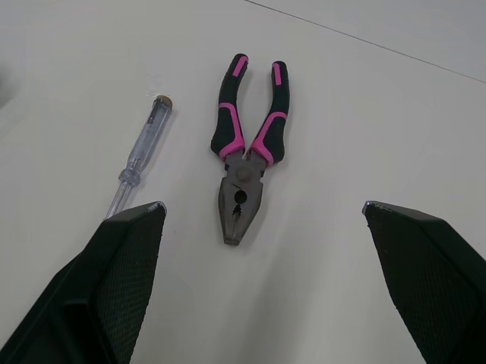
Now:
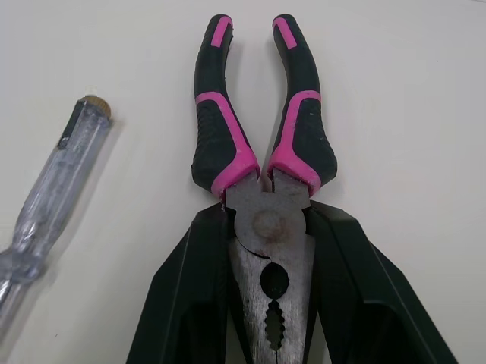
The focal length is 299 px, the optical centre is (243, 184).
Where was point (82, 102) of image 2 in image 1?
[159, 99]
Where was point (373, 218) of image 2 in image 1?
[304, 179]
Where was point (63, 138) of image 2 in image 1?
[150, 118]
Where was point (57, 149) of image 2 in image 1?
[147, 123]
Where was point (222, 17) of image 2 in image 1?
[242, 56]
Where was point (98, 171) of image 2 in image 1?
[165, 137]
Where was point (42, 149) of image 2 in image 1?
[135, 121]
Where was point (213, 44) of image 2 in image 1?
[233, 74]
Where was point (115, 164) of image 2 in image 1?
[174, 134]
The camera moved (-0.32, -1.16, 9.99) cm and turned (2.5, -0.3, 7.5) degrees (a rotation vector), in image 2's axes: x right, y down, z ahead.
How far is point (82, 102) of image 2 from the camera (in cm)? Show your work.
Match in image 1: (159, 99)
Lens distortion: small
Corrected for the turn = (159, 99) rotated by (-2.5, 0.3, -7.5) degrees = (152, 124)
Parallax in x = 152 − 82 = 70 px
Pixels from centre = 152 − 243 = -91 px
Depth = (focal length × move right − pixels from centre × move ahead) ÷ parallax = (299 × (-0.32) − (-91) × 9.99) ÷ 70 = (-95.68 − (-909.09)) ÷ 70 = 813.41 ÷ 70 = 11.6 cm
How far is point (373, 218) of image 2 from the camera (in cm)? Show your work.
Match in image 1: (304, 179)
Lens distortion: small
Corrected for the turn = (304, 179) rotated by (-2.5, 0.3, -7.5) degrees = (305, 184)
Parallax in x = 305 − 373 = -68 px
Pixels from centre = 305 − 243 = 62 px
Depth = (focal length × move right − pixels from centre × move ahead) ÷ parallax = (299 × (-0.32) − 62 × 9.99) ÷ (-68) = (-95.68 − 619.38) ÷ (-68) = -715.06 ÷ (-68) = 10.5 cm
